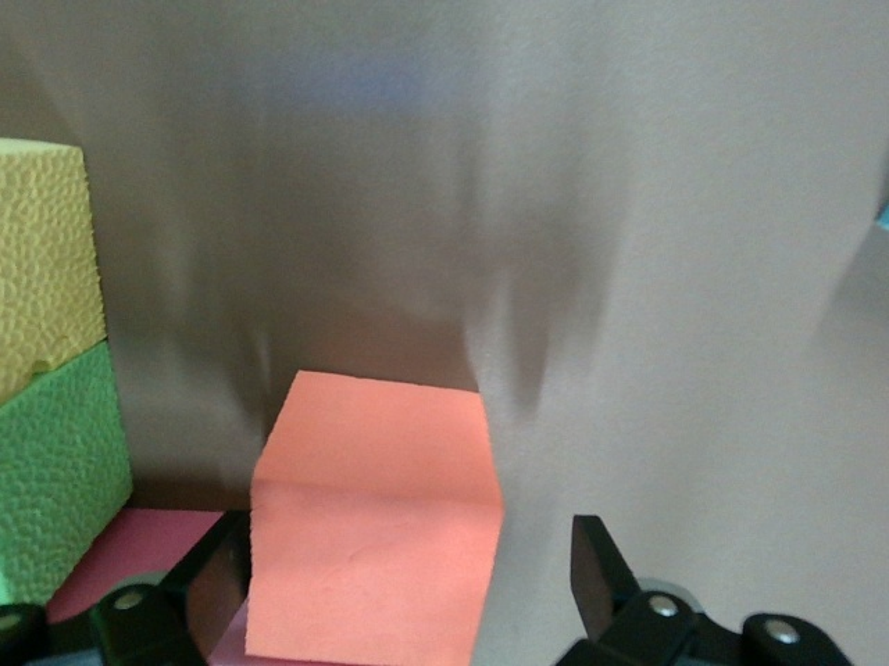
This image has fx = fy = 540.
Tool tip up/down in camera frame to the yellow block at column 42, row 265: Up.
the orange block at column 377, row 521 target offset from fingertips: Left by 7 millimeters, up by 22 millimeters and back by 36 millimeters.
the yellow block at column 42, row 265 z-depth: 139 millimeters.
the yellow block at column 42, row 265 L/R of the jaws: Left.
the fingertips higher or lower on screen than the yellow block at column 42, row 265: Lower.
